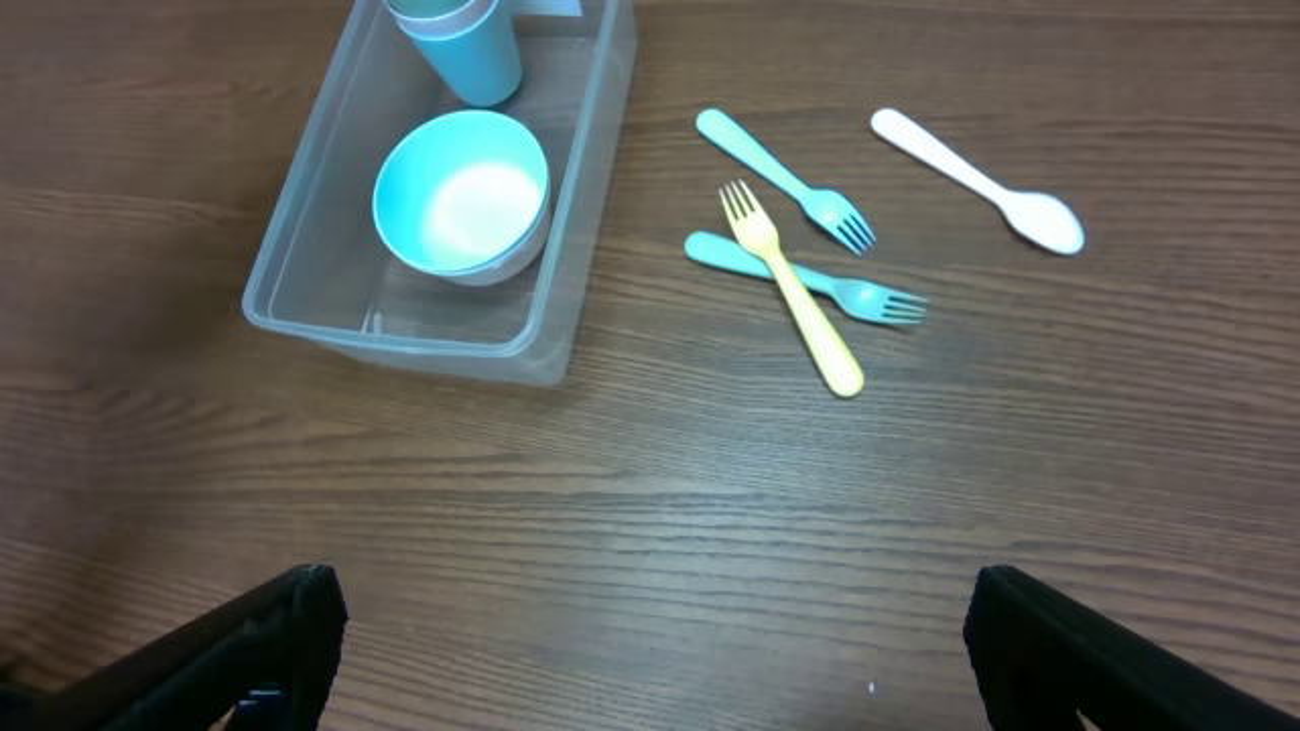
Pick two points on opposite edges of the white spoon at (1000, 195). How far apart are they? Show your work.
Real size ≈ 15.4 cm
Endpoints: (872, 125), (1084, 241)
Apparent size = √((1084 - 872)² + (241 - 125)²) = 242 px
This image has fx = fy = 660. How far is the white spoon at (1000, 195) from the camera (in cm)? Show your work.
Depth = focal length · real size / apparent size = 660 · 15.4 / 242 = 42.0 cm
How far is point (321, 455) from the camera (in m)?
0.45
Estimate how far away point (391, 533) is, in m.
0.43
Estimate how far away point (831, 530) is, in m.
0.38
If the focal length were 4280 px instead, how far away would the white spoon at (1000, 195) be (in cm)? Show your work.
Depth = focal length · real size / apparent size = 4280 · 15.4 / 242 = 272.4 cm
